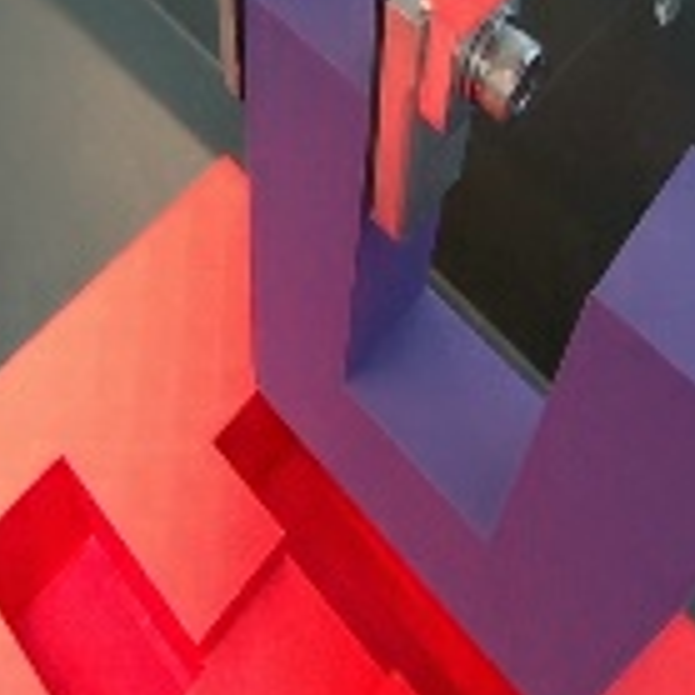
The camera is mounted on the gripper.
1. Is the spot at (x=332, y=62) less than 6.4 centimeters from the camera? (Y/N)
N
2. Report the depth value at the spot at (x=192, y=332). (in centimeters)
25.2 centimeters
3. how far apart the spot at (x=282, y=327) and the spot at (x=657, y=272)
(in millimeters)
93 millimeters
